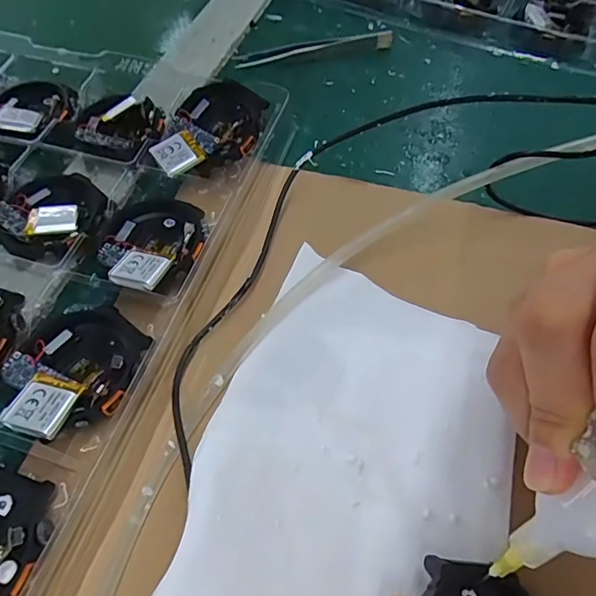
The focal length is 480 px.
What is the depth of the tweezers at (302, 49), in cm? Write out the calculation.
Opposite edges: (235, 61), (393, 38)
Real size across the line of sight ≈ 11.1 cm
Apparent size = √((393 - 235)² + (61 - 38)²) = 160 px
Distance from the camera = focal length × real size / apparent size = 480 × 11.1 / 160 = 33.3 cm
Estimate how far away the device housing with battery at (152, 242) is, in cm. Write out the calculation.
Opposite edges: (97, 248), (203, 247)
Real size across the line of sight ≈ 4.9 cm
Apparent size = √((203 - 97)² + (248 - 247)²) = 106 px
Distance from the camera = focal length × real size / apparent size = 480 × 4.9 / 106 = 22.2 cm
